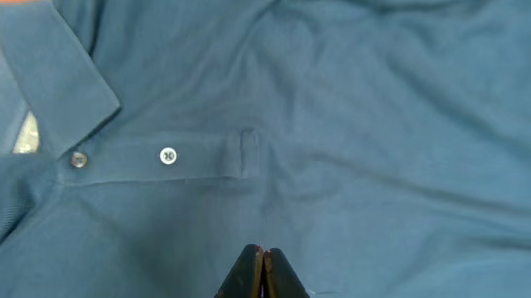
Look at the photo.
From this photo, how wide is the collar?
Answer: Around 5.4 centimetres across.
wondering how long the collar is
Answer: Somewhere around 11.8 centimetres.
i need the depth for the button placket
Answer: The camera is 23.5 centimetres from the button placket.
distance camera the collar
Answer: Maybe 23.2 centimetres.
